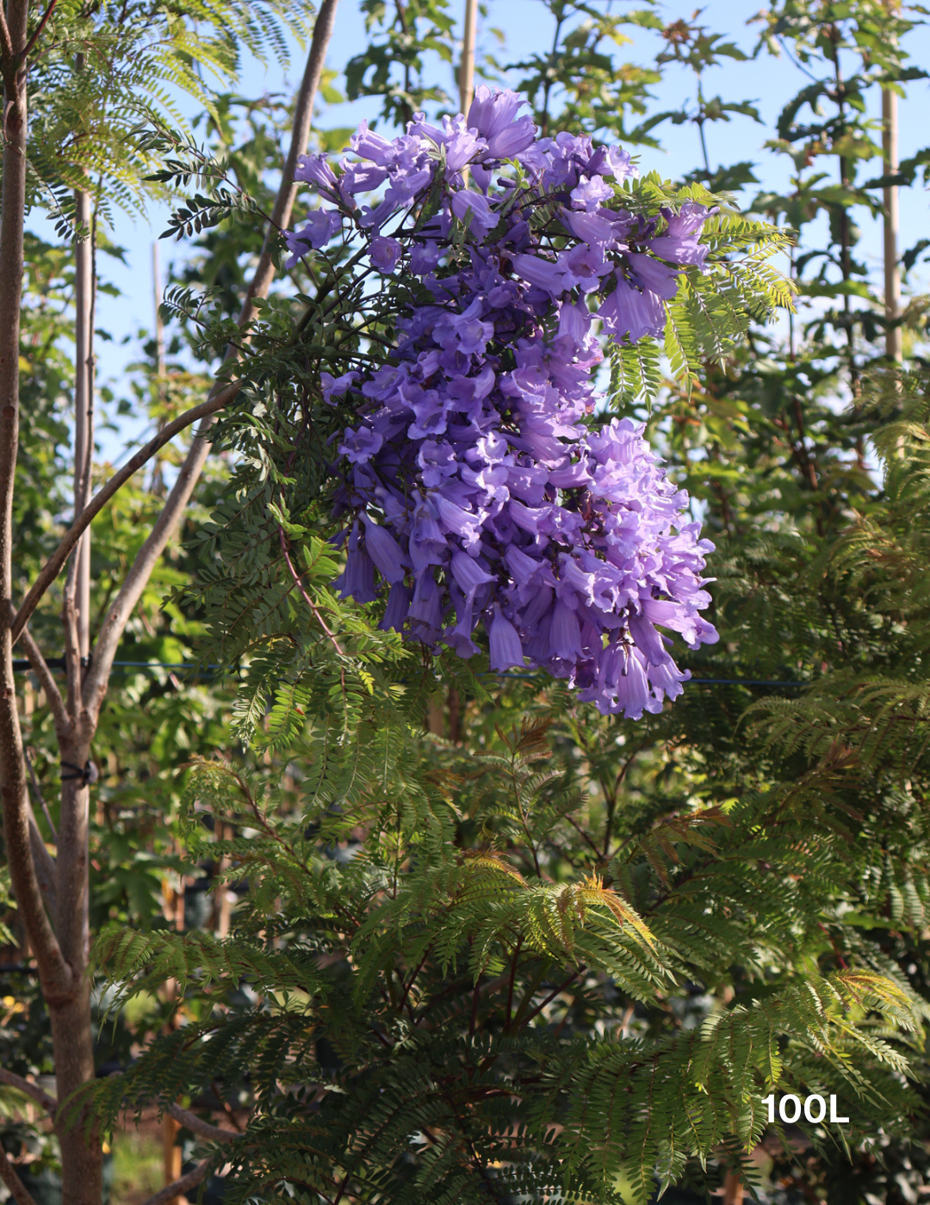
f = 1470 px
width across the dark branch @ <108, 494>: 0.3 in
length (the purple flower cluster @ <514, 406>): 14.3 in
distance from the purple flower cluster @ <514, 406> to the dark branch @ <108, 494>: 11.5 in
